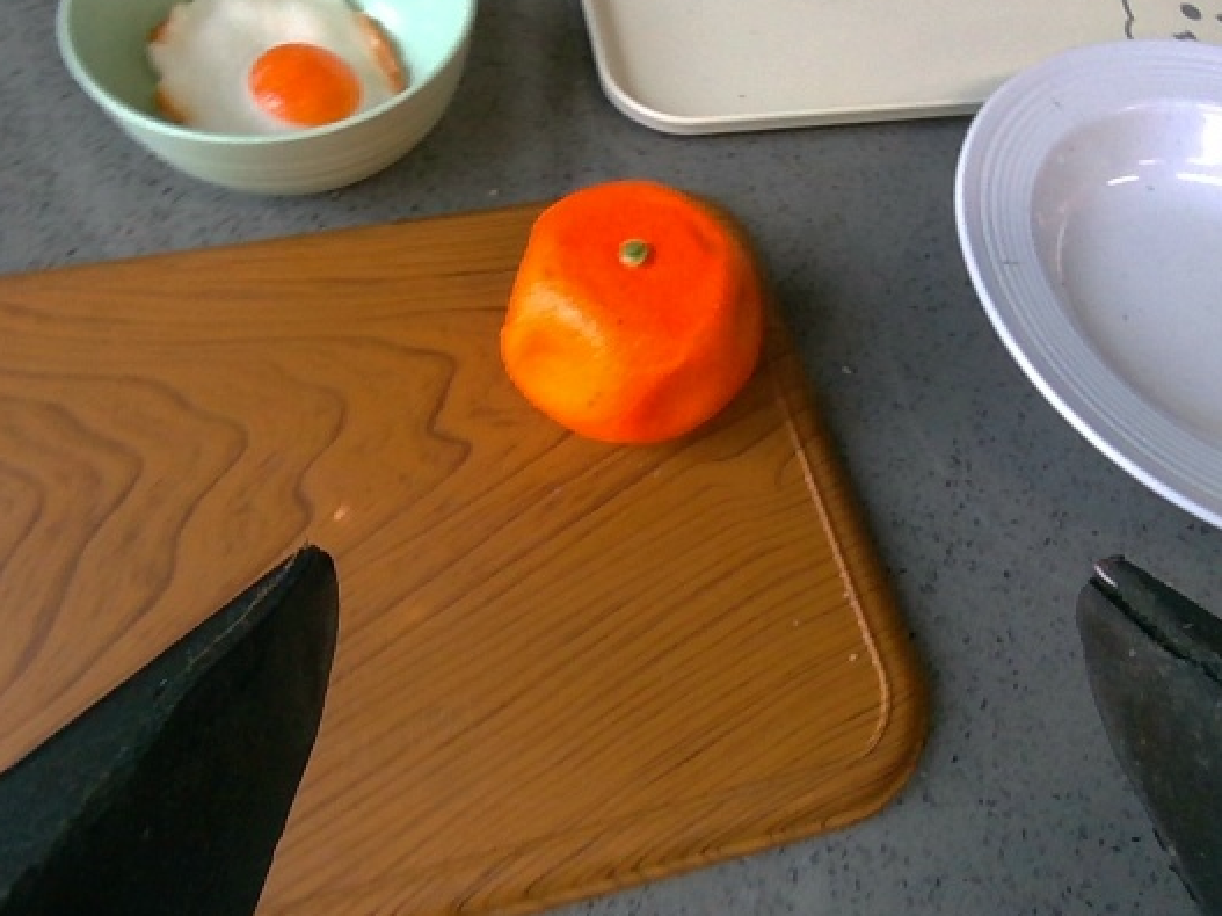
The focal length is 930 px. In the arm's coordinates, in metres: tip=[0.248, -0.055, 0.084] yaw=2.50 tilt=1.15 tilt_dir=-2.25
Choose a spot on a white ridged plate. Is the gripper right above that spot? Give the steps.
White ridged plate: at (1199, 281)
Where the gripper would land: (585, 831)
Gap right in the picture ≈ 0.213 m
Gap up in the picture ≈ 0.183 m
Picture right, in the arm's axes = (cos(yaw), sin(yaw)) = (cos(2.50), sin(2.50)) = (-0.801, 0.598)
Picture up, in the arm's axes = (-sin(yaw), cos(yaw)) = (-0.598, -0.801)
Move = gap right · picture right + gap up · picture up = 0.213 · (-0.801, 0.598) + 0.183 · (-0.598, -0.801) = (-0.280, -0.019) m
Goal = tip + move = (0.248, -0.055) + (-0.280, -0.019) = (-0.032, -0.074) m
Length of the move = √((-0.280)² + (-0.019)²) = 0.281 m
Lined up (within 0.02 m)? 0.281 ≥ 0.02, so no
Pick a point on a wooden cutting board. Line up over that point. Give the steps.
Wooden cutting board: at (228, 560)
Where the gripper would land: (585, 831)
Gap right in the picture ≈ -0.097 m
Gap up in the picture ≈ 0.062 m
Picture right, in the arm's axes = (cos(yaw), sin(yaw)) = (cos(2.50), sin(2.50)) = (-0.801, 0.598)
Picture up, in the arm's axes = (-sin(yaw), cos(yaw)) = (-0.598, -0.801)
Move = gap right · picture right + gap up · picture up = -0.097 · (-0.801, 0.598) + 0.062 · (-0.598, -0.801) = (0.041, -0.108) m
Goal = tip + move = (0.248, -0.055) + (0.041, -0.108) = (0.289, -0.163) m
Length of the move = √(0.041² + (-0.108)²) = 0.116 m
Lined up already (within 0.02 m)? 0.116 ≥ 0.02, so no
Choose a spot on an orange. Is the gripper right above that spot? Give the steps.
Orange: at (636, 314)
Where the gripper would land: (585, 831)
Gap right in the picture ≈ 0.004 m
Gap up in the picture ≈ 0.108 m
Picture right, in the arm's axes = (cos(yaw), sin(yaw)) = (cos(2.50), sin(2.50)) = (-0.801, 0.598)
Picture up, in the arm's axes = (-sin(yaw), cos(yaw)) = (-0.598, -0.801)
Move = gap right · picture right + gap up · picture up = 0.004 · (-0.801, 0.598) + 0.108 · (-0.598, -0.801) = (-0.068, -0.084) m
Goal = tip + move = (0.248, -0.055) + (-0.068, -0.084) = (0.180, -0.139) m
Length of the move = √((-0.068)² + (-0.084)²) = 0.108 m
Lined up (within 0.02 m)? 0.108 ≥ 0.02, so no
